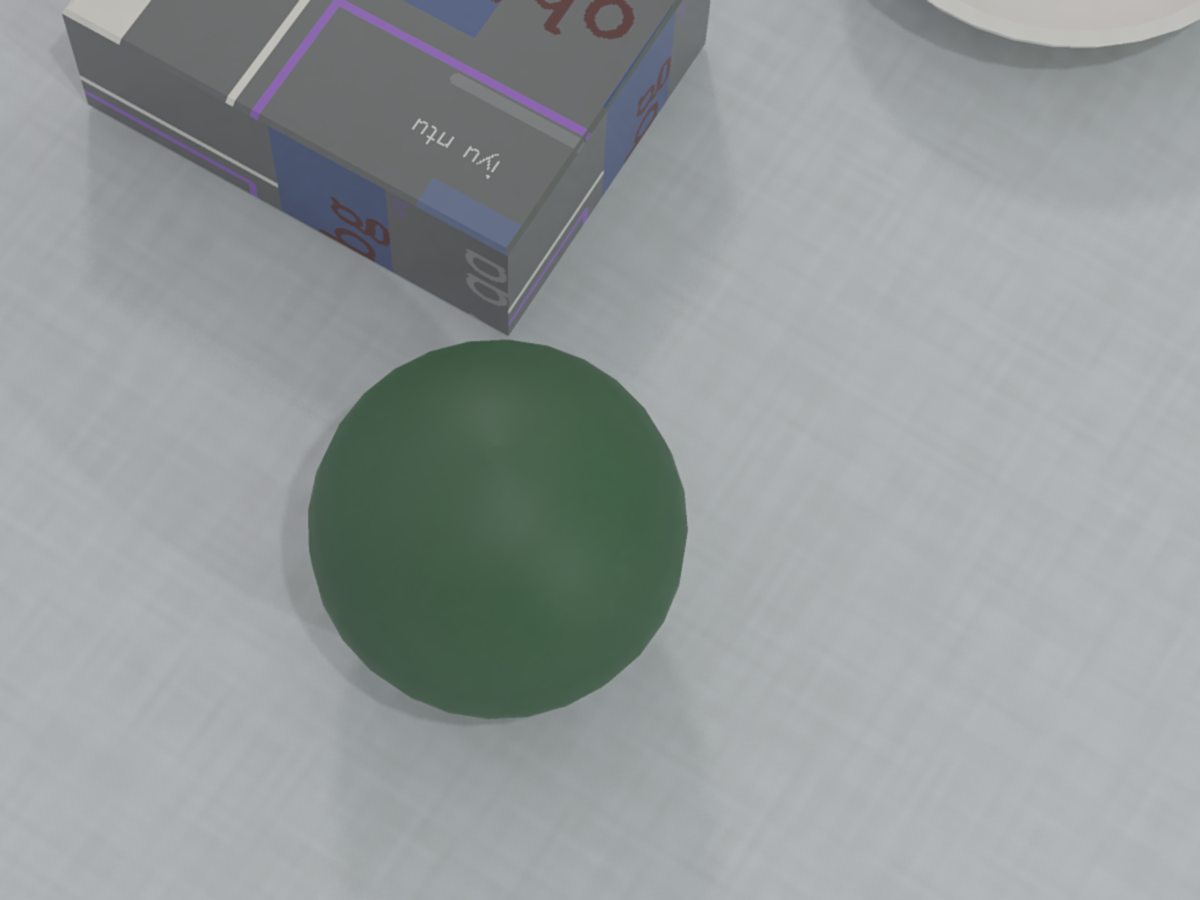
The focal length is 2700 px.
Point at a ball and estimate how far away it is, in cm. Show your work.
Pixel: (497, 528)
Edge pixels: (310, 499), (683, 558)
Apparent size = √((683 − 310)² + (558 − 499)²) = 378 px
True size ≈ 5.5 cm
Distance from the camera = focal length × true size ÷ apparent size = 2700 × 5.5 ÷ 378 = 39.3 cm
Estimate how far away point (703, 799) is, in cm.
41.9
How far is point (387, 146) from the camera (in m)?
0.427
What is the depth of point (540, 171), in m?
0.426
